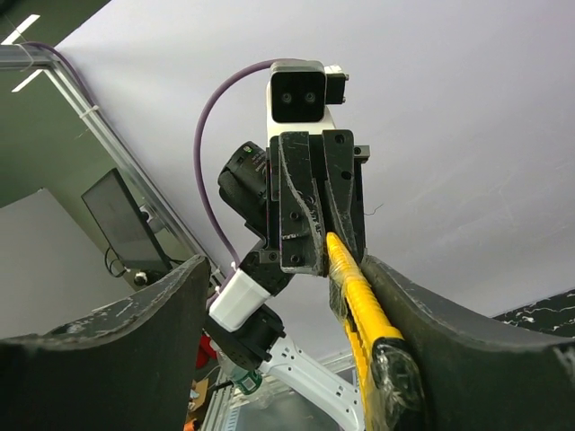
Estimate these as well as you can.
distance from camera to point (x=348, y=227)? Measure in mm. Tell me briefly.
The distance between the lens and point (x=348, y=227) is 193 millimetres.
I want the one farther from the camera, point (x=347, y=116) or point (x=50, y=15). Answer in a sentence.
In terms of distance to the camera, between point (x=347, y=116) and point (x=50, y=15) the larger belongs to point (x=50, y=15).
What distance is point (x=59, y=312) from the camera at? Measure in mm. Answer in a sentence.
In this image, the depth of point (x=59, y=312) is roughly 2112 millimetres.
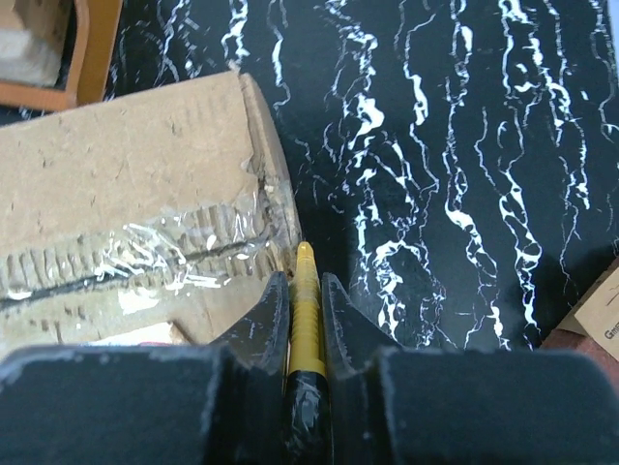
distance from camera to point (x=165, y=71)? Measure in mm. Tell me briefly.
The distance between the lens and point (x=165, y=71) is 395 millimetres.
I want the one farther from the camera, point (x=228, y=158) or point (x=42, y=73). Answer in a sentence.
In terms of distance to the camera, between point (x=228, y=158) and point (x=42, y=73) the larger belongs to point (x=42, y=73).
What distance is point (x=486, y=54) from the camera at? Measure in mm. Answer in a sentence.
In this image, the depth of point (x=486, y=54) is roughly 390 millimetres.
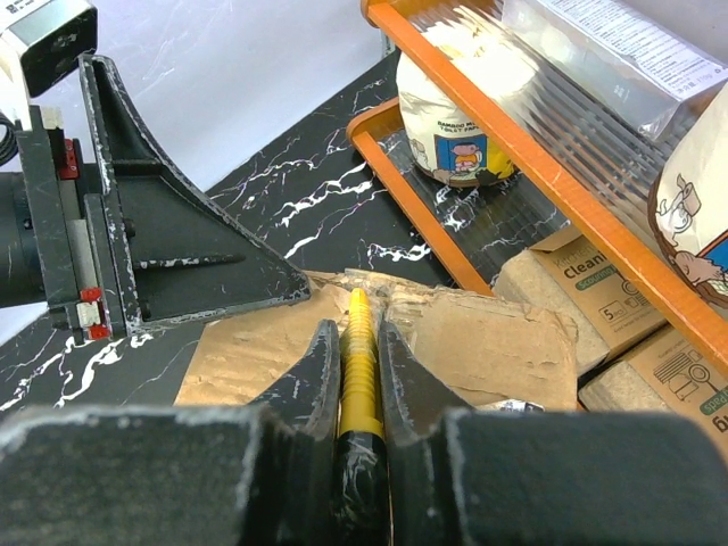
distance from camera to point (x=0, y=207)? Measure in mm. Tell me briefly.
The distance between the lens and point (x=0, y=207) is 169 millimetres.
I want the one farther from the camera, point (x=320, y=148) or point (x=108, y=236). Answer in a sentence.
In terms of distance to the camera, between point (x=320, y=148) and point (x=108, y=236) the larger belongs to point (x=320, y=148).
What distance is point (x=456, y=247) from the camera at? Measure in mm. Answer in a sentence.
In this image, the depth of point (x=456, y=247) is roughly 427 millimetres.
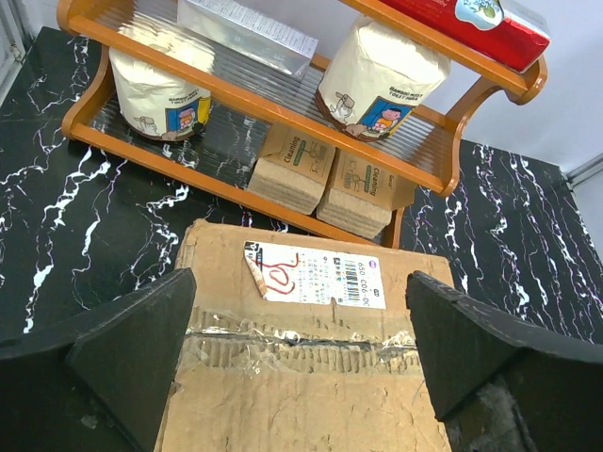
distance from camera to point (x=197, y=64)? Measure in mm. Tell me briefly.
The distance between the lens and point (x=197, y=64) is 446 millimetres.
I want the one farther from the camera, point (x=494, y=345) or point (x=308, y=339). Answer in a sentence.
In terms of distance to the camera, between point (x=494, y=345) and point (x=308, y=339) the larger belongs to point (x=308, y=339).
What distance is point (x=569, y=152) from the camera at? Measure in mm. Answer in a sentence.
In this image, the depth of point (x=569, y=152) is roughly 860 millimetres.
